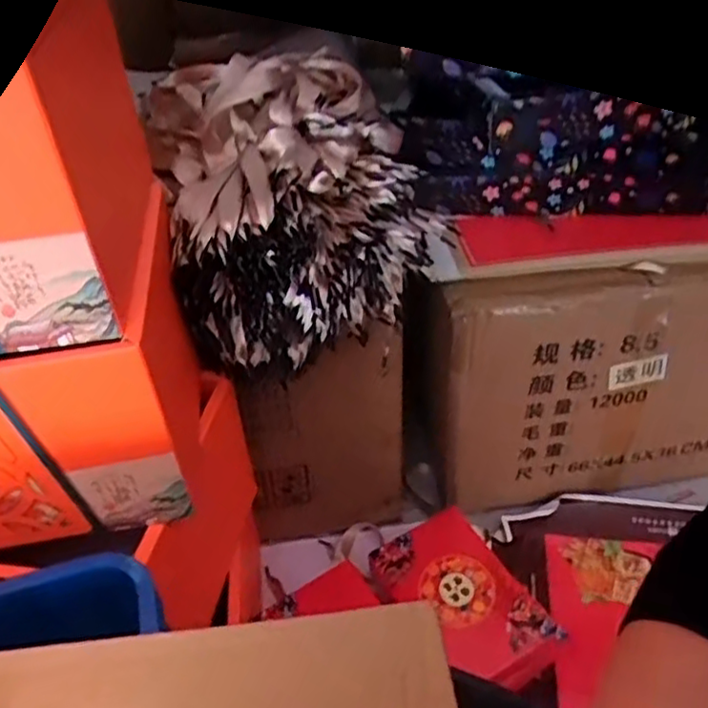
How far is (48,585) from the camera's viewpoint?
0.459 meters

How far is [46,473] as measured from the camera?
0.484 m

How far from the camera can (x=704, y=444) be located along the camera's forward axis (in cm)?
92.3

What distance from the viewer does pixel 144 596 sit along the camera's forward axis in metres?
0.446

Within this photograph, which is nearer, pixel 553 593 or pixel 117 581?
pixel 117 581

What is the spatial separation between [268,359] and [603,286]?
0.368 meters

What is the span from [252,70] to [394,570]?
1.909 ft

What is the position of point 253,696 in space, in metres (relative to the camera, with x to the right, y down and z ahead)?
(-0.044, 0.150, 0.295)

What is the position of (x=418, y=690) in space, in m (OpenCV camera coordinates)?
(0.029, 0.150, 0.300)

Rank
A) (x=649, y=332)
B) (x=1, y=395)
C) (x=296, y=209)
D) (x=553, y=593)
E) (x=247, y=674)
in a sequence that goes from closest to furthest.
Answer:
(x=247, y=674) → (x=1, y=395) → (x=296, y=209) → (x=649, y=332) → (x=553, y=593)

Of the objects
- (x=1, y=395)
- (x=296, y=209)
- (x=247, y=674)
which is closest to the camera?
(x=247, y=674)

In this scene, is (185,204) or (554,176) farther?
(554,176)

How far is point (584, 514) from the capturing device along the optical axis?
0.933 meters

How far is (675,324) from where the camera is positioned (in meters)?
0.759

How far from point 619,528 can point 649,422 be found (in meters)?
0.160

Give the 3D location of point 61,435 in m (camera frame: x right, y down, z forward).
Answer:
(-0.201, 0.056, 0.464)

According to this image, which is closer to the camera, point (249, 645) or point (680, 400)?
point (249, 645)

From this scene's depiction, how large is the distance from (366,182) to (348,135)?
0.076 meters

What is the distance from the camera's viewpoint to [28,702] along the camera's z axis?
0.291 meters

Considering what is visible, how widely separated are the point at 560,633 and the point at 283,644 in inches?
21.80

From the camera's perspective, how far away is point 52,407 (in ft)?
1.466

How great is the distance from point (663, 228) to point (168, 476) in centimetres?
59.6

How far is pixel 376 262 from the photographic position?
60.0 cm
